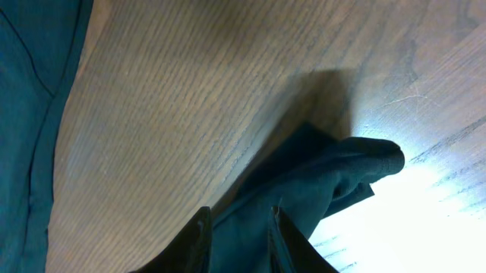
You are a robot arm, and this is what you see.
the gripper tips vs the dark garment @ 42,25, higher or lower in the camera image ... Lower
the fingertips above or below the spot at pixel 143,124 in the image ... Below
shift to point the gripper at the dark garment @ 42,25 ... Left: 142 millimeters, then up: 70 millimeters
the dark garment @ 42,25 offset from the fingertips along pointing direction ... 118 millimeters
